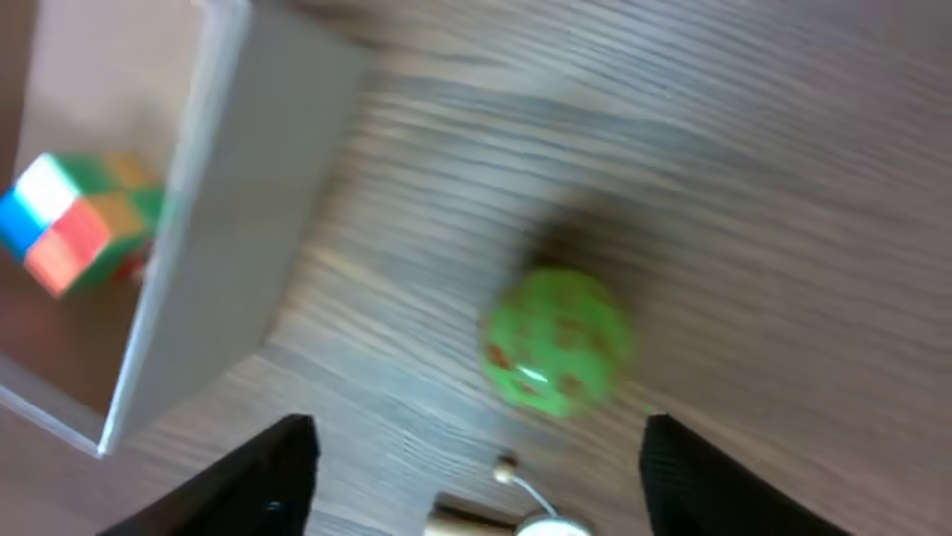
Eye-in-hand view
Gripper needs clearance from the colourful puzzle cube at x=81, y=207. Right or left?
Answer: right
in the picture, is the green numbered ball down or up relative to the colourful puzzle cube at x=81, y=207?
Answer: down
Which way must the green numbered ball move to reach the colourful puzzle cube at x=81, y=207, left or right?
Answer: left
